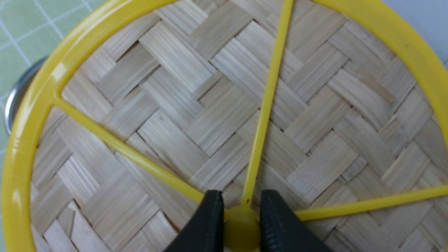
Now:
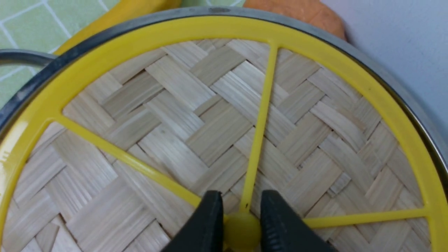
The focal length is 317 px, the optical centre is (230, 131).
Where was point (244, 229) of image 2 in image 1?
moved
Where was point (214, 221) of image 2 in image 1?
on the gripper
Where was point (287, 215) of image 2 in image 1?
on the gripper
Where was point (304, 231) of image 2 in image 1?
on the gripper
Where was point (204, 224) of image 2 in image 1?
on the gripper
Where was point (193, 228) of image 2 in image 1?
on the gripper
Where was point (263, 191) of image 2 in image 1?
on the gripper
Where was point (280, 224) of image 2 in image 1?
on the gripper
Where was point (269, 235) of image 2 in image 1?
on the gripper
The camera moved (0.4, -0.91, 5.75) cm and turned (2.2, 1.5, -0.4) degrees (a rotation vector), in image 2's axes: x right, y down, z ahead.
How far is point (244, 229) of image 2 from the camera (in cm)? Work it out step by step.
Match in image 1: it moved, so can't triangulate
Estimated depth ≈ 10.9 cm
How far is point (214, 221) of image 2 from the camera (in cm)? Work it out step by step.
Match in image 1: it moves with the camera, so can't triangulate
Estimated depth ≈ 9.2 cm
